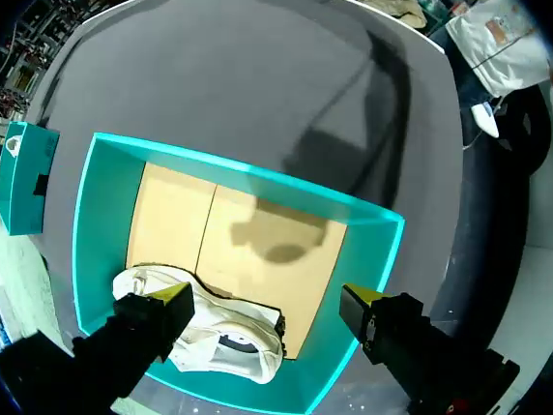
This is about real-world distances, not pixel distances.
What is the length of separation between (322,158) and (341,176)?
43mm

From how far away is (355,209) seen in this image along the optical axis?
18.7cm

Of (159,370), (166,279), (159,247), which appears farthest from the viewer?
(159,247)

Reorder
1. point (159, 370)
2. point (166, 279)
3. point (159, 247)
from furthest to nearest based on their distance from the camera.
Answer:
point (159, 247) → point (166, 279) → point (159, 370)

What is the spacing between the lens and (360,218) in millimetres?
221

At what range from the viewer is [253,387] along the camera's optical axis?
0.21 metres

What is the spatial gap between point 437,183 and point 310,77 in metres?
0.33

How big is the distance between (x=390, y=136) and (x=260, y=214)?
0.903 ft

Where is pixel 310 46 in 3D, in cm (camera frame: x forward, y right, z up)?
(32.2, 7.0, 33.1)

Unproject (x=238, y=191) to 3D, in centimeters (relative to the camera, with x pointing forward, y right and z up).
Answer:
(30.8, -5.8, 2.5)

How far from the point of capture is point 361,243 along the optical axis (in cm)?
25.0

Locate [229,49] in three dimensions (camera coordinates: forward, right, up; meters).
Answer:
(0.316, -0.094, 0.320)

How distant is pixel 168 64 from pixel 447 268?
0.75 metres

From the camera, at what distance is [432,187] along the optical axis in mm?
324

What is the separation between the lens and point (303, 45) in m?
0.32

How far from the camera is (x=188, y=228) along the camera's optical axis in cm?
30.3

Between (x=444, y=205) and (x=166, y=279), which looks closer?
(x=166, y=279)

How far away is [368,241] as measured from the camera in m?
0.23

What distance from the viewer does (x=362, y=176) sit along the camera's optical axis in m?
0.32

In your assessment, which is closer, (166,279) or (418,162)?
(166,279)

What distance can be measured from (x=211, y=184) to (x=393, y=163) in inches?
12.49

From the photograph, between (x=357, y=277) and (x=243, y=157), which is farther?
(x=243, y=157)

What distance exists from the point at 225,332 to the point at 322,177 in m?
0.26
